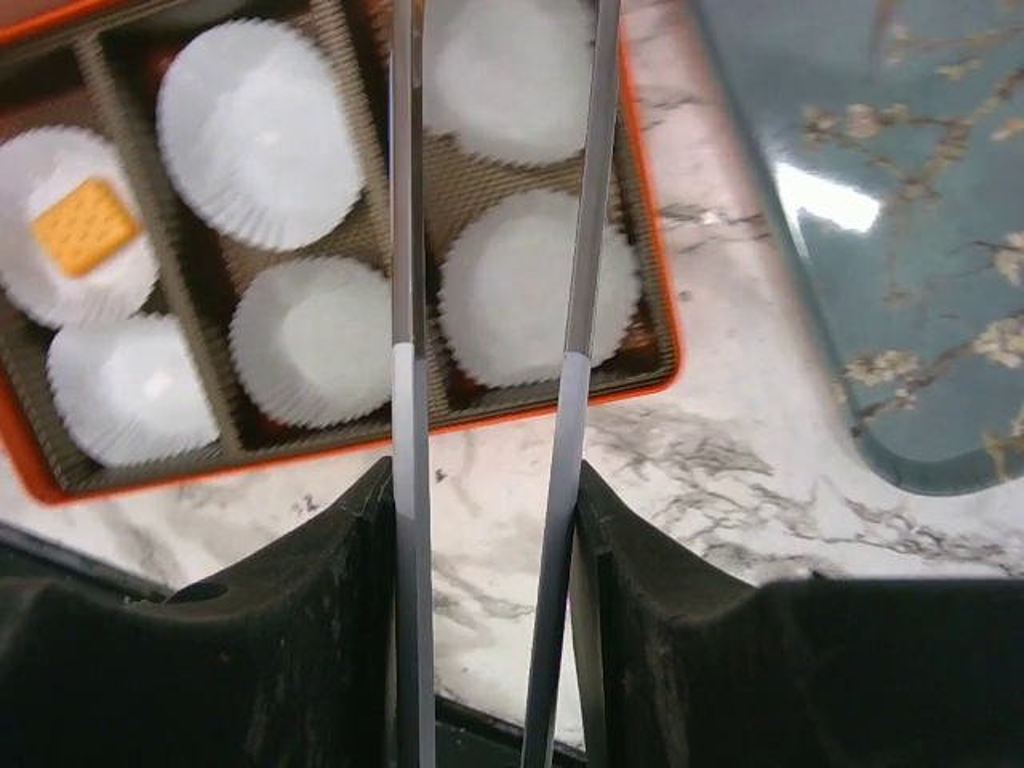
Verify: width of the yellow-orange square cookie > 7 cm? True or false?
False.
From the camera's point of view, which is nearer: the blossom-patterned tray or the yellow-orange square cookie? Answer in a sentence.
Of the blossom-patterned tray and the yellow-orange square cookie, the shallower in depth is the blossom-patterned tray.
